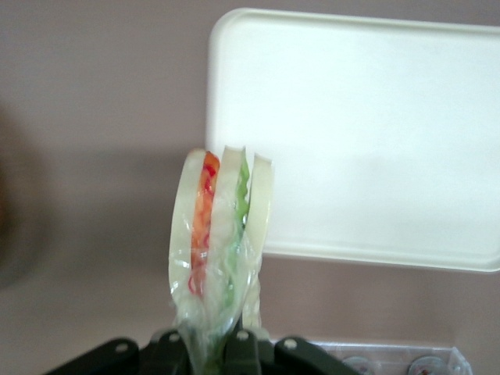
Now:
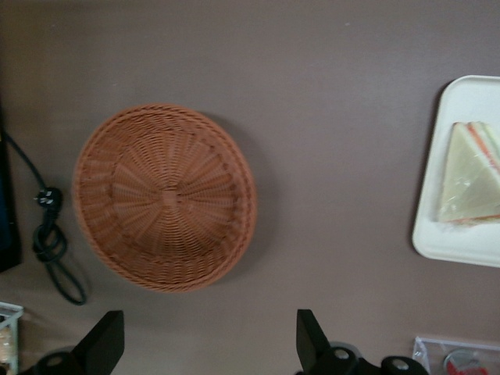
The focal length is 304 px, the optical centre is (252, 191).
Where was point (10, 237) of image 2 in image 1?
out of view
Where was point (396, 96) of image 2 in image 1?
[162, 42]
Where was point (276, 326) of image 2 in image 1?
[71, 339]
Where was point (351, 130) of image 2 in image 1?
[112, 91]
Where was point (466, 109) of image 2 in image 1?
[249, 60]
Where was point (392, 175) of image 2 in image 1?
[173, 149]
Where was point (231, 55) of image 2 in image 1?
out of view
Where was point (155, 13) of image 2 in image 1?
out of view
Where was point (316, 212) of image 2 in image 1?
[89, 201]
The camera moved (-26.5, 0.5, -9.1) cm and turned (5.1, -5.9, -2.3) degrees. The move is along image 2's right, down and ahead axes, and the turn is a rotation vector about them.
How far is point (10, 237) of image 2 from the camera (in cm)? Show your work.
Match in image 1: out of view, so can't triangulate
Depth ≈ 54.5 cm
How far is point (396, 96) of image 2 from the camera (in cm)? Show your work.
Match in image 1: (162, 42)
Lens distortion: small
With the camera's turn undone = (162, 42) rotated by (-5.1, 5.9, 2.3) degrees = (203, 75)
Disparity in x = 203 - 396 = -193 px
Pixels from centre = 203 - 252 = -49 px
Depth = (focal length × move right - pixels from centre × move ahead) / disparity = (304 × (-26.5) - (-49) × (-9.1)) / (-193) = (-8056 - 445.9) / (-193) = -8501.9 / (-193) = 44.1 cm
